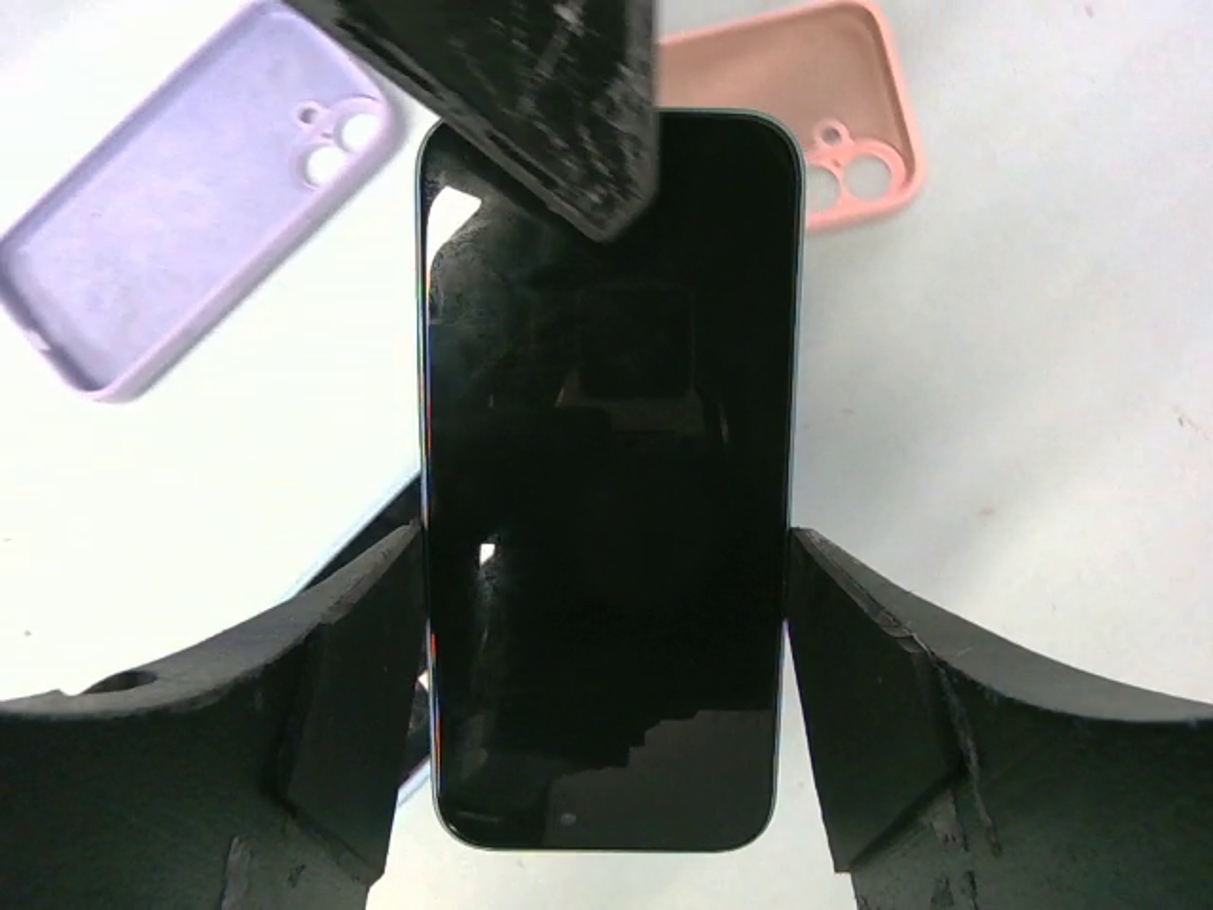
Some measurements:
The real-world width of the phone at x=609, y=383 is close to 7 centimeters.
The physical length of the phone at x=609, y=383 comes to roughly 12 centimeters.
The estimated distance from the phone at x=609, y=383 to the lilac case at x=230, y=165 is 21 centimeters.
In terms of distance to the camera, between the phone at x=609, y=383 and the lilac case the larger belongs to the lilac case.
